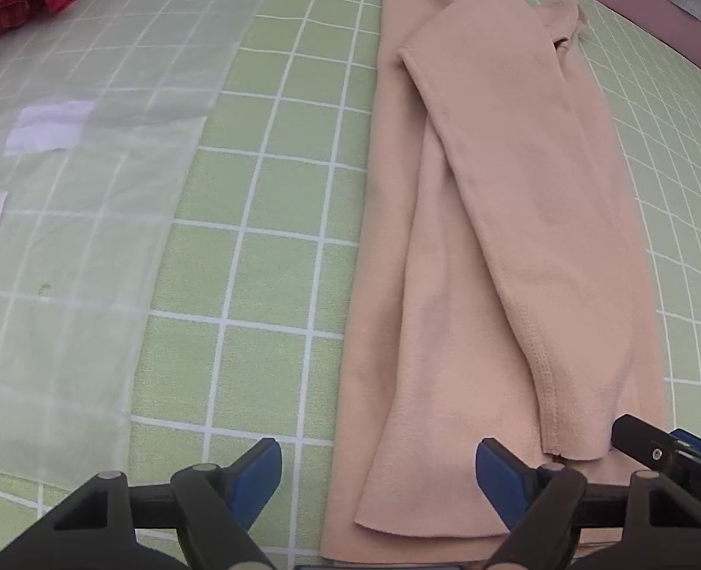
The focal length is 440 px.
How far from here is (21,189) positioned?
19.3cm

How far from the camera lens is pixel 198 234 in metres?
0.201

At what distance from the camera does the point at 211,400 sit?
17.2 cm

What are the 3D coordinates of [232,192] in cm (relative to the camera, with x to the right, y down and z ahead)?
(-6.0, -4.8, 21.3)

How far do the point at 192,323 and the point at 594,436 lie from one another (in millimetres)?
189

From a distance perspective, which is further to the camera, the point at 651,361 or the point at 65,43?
the point at 65,43

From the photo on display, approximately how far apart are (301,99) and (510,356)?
18.8 centimetres

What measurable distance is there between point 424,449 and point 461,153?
0.152m

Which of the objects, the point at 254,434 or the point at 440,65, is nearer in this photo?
the point at 254,434

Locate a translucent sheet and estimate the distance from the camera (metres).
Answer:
(28, 182), 0.195 metres

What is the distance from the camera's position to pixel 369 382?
17.7 cm

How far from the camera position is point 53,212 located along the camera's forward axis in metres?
0.191

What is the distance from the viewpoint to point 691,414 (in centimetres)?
21.7

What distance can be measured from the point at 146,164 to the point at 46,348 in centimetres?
10.7

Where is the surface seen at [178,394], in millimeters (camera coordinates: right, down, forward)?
(-73, 44, 170)

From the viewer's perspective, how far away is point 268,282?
197mm

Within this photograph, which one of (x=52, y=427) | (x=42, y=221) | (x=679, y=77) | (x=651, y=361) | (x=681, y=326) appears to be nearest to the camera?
(x=52, y=427)

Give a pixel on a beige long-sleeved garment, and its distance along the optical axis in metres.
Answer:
(484, 246), 0.205 metres

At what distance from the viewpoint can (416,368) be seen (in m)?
0.170

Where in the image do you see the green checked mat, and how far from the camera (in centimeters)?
(274, 211), 21.3 centimeters
